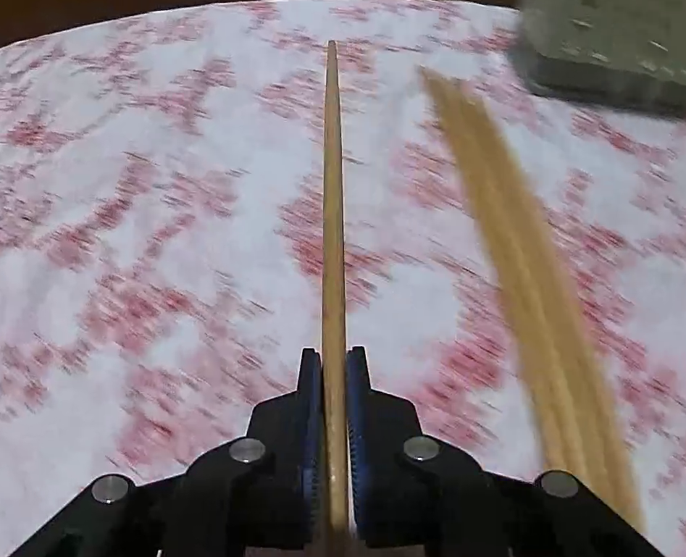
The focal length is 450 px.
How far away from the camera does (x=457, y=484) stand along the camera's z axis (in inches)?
2.58

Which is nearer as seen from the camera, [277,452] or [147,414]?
[277,452]

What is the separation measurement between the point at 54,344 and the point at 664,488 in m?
0.21

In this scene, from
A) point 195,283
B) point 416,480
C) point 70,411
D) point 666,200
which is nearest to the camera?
point 416,480

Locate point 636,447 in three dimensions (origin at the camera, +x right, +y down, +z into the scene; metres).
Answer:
(0.096, 0.057, 0.116)

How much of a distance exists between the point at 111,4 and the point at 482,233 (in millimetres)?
1533

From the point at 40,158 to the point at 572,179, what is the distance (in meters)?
0.26

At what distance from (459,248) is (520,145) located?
0.240 feet

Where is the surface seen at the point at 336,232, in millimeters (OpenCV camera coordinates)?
(-2, -17, 162)

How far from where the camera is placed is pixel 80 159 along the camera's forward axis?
18.6 cm

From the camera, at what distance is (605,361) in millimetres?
134

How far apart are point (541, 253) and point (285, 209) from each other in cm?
9.9

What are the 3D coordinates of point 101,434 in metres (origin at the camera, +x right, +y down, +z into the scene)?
(-0.075, 0.050, 0.119)

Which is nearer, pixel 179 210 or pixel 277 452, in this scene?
pixel 277 452

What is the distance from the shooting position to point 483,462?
11.8 cm

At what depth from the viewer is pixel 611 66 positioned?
197 millimetres

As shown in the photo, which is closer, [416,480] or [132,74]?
[416,480]

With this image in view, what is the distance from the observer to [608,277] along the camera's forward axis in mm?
152

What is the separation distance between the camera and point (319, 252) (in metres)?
0.16

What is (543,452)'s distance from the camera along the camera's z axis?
11.8 cm

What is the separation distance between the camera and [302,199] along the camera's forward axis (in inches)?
6.73

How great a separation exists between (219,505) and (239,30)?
27.7 cm

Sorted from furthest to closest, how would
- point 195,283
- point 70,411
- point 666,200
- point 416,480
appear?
point 666,200 > point 195,283 > point 70,411 > point 416,480
